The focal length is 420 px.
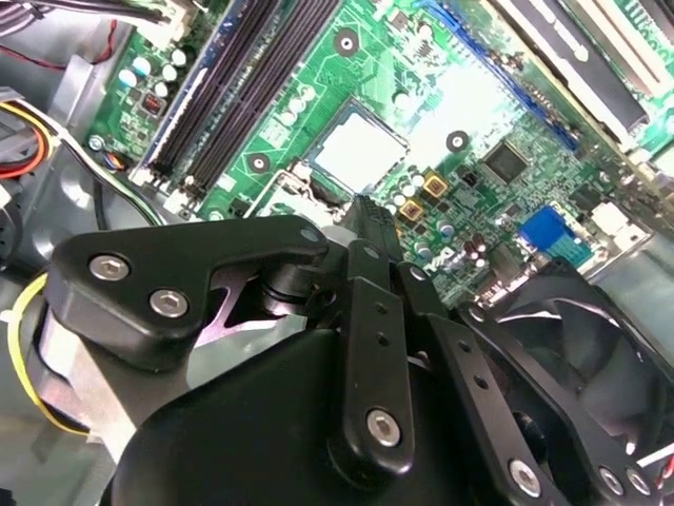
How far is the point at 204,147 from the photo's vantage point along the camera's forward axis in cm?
21.6

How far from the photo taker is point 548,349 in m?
0.179

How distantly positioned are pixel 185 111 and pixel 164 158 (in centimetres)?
3.0

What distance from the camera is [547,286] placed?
0.195 meters

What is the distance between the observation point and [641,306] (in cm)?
18.7

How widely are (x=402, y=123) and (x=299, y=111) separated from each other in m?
0.053

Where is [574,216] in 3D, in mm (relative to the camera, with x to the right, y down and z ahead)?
(139, -20, 241)

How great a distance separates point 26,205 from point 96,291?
0.754 ft

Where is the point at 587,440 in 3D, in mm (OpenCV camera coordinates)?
(55, 41, 90)

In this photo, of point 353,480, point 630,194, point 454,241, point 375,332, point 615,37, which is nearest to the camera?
point 353,480

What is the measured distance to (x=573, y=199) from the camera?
0.758ft

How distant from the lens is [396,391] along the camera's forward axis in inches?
2.81

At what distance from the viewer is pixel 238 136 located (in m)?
0.213

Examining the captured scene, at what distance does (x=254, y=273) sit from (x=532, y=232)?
0.185m

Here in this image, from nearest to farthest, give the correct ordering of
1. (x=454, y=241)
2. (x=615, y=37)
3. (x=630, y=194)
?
(x=615, y=37) < (x=630, y=194) < (x=454, y=241)

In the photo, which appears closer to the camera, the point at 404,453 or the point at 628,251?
the point at 404,453

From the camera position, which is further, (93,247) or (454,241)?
(454,241)

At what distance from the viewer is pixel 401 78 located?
20.3cm

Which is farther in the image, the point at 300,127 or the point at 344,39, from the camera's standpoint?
the point at 300,127

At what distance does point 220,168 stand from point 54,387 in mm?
159

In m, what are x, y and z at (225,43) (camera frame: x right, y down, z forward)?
(-0.050, -0.094, 0.188)

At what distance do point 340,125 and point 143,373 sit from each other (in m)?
0.166

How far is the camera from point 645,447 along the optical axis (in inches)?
5.02
